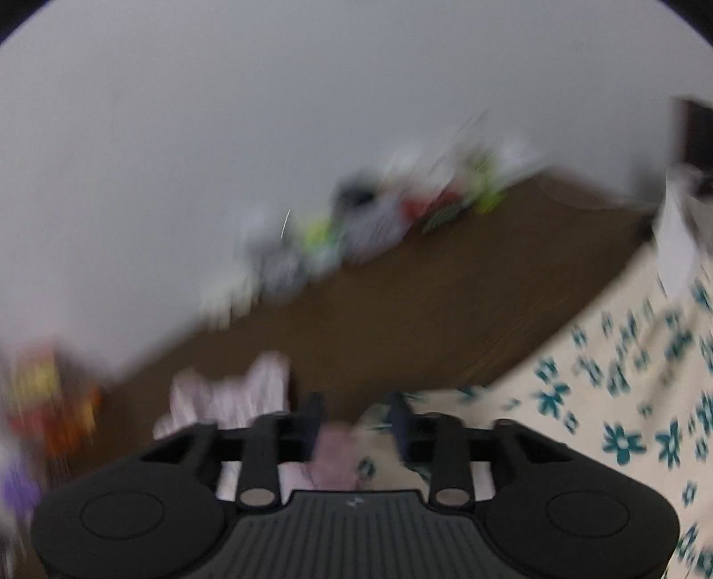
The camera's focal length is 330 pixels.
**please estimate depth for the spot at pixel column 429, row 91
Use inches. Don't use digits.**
Seventeen inches.

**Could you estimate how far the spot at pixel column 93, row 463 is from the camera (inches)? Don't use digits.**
Fifteen inches.

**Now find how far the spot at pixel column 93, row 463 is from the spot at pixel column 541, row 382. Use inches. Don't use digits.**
Twenty-four inches.

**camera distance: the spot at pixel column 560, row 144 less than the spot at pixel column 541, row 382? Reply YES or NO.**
NO.

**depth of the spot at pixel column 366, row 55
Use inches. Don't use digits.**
Fifteen inches.

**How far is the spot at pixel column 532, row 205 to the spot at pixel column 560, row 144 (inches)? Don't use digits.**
Twelve inches.

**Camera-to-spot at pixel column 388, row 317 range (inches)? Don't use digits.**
Fifteen inches.

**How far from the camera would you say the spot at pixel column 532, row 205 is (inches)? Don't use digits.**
Eighteen inches.

